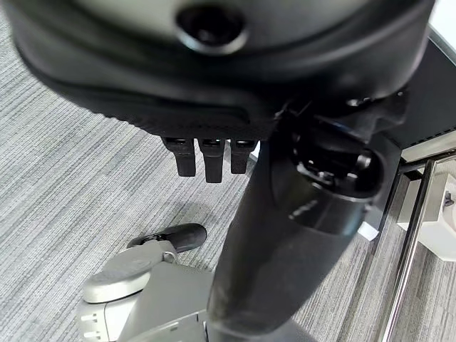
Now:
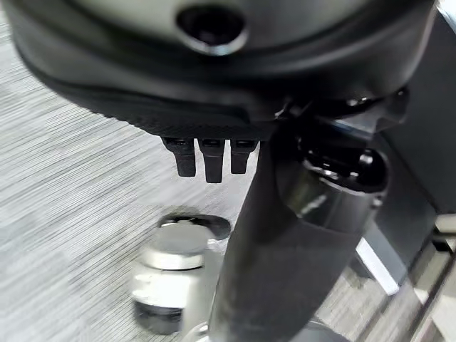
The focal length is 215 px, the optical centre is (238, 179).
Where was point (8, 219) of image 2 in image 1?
out of view
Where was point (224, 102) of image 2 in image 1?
on the gripper
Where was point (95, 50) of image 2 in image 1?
on the gripper
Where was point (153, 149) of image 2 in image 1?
[105, 179]
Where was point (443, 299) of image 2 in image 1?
[423, 224]
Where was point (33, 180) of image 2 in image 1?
out of view
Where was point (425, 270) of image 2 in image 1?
[400, 203]
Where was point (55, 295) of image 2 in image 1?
out of view
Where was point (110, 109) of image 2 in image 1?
on the gripper
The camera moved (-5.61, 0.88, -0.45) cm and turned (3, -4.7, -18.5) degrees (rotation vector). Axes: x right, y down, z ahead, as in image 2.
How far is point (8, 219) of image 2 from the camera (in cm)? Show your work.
In image 1: out of view, so can't triangulate
Depth by eye: about 51.1 cm
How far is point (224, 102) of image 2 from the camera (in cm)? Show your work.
In image 1: it moves with the camera, so can't triangulate
Depth by eye: about 6.5 cm
